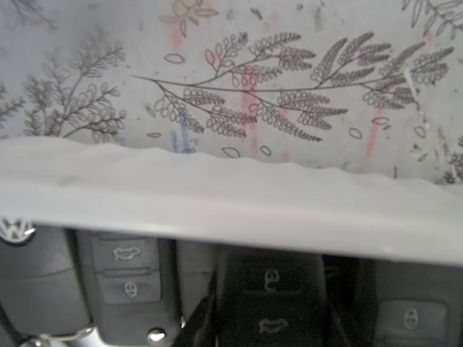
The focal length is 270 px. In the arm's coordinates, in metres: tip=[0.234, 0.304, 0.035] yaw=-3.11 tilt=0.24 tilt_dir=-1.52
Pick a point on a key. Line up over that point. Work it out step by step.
Key: pixel (269, 317)
Going straight down, the gripper lands at: (271, 311)
Gap right in the image ≈ -0.001 m
Gap up in the image ≈ 0.011 m (measured parallel to the ground, though from here the point appears below the landing spot)
Image right, in the arm's axes = (cos(yaw), sin(yaw)) = (cos(-3.11), sin(-3.11)) = (-1.000, -0.032)
Image up, in the arm's axes = (-sin(yaw), cos(yaw)) = (0.032, -1.000)
Move = gap right · image right + gap up · image up = -0.001 · (-1.000, -0.032) + 0.011 · (0.032, -1.000) = (0.001, -0.011) m
Target = tip + move = (0.234, 0.304) + (0.001, -0.011) = (0.235, 0.293) m
Distance to move = √(0.001² + (-0.011)²) = 0.011 m
Lined up before moving (within 0.02 m)? 0.011 < 0.02, so yes
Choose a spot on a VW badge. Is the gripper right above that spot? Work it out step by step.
VW badge: pixel (14, 227)
Going straight down, the gripper lands at: (271, 311)
Gap right in the image ≈ -0.085 m
Gap up in the image ≈ 0.028 m
Image right, in the arm's axes = (cos(yaw), sin(yaw)) = (cos(-3.11), sin(-3.11)) = (-1.000, -0.032)
Image up, in the arm's axes = (-sin(yaw), cos(yaw)) = (0.032, -1.000)
Move = gap right · image right + gap up · image up = -0.085 · (-1.000, -0.032) + 0.028 · (0.032, -1.000) = (0.086, -0.025) m
Target = tip + move = (0.234, 0.304) + (0.086, -0.025) = (0.320, 0.279) m
Distance to move = √(0.086² + (-0.025)²) = 0.090 m
Lined up (within 0.02 m)? 0.090 ≥ 0.02, so no
